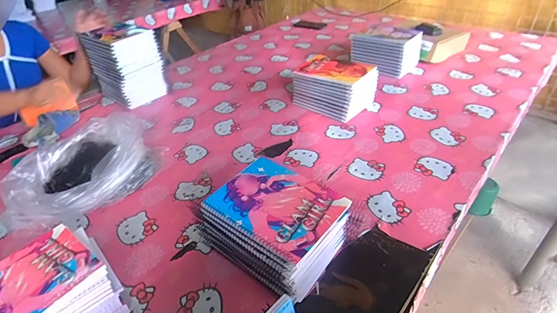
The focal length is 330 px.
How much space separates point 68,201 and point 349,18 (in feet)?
5.409

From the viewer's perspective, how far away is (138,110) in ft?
3.635

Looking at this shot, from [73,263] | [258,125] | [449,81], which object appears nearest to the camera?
[73,263]

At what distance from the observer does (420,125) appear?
91.9 centimetres

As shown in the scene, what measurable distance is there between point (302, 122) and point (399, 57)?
51.0 cm

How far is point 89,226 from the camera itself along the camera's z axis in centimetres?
69.2

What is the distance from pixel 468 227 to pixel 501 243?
17.9 cm

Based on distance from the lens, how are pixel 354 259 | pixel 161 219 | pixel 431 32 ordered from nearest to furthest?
1. pixel 354 259
2. pixel 161 219
3. pixel 431 32

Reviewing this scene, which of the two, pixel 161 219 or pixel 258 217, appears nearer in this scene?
pixel 258 217

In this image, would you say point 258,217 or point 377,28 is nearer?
point 258,217

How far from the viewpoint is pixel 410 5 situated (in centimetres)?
181.8

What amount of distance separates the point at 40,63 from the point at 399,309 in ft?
4.781

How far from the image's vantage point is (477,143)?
85.0cm

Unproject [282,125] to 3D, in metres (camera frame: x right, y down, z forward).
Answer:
(0.012, -0.092, 0.956)

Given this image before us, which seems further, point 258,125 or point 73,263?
point 258,125

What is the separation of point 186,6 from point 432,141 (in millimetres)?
2300

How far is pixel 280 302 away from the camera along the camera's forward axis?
0.369 meters

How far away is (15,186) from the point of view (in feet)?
2.346

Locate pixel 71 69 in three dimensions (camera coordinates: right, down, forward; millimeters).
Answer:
(-818, -344, 1285)

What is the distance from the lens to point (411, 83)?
1.150 m

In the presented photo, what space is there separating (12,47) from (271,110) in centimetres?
98.5

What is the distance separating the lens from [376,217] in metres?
0.653

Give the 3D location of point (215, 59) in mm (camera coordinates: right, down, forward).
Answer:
(-276, -427, 1434)
